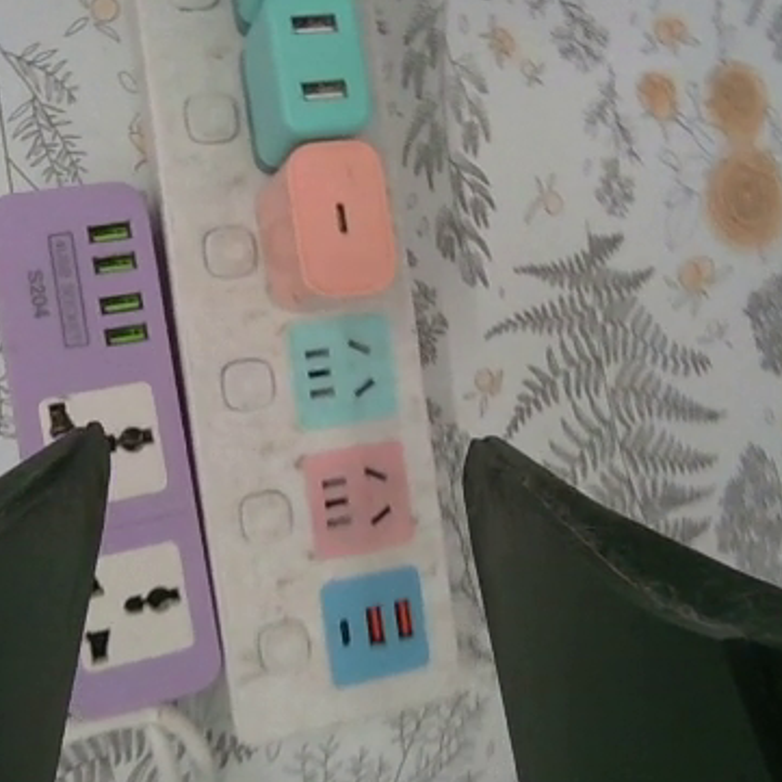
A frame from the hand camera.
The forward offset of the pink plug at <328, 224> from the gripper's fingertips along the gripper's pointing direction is 91 millimetres.
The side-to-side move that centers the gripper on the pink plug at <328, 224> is 10 millimetres to the right.
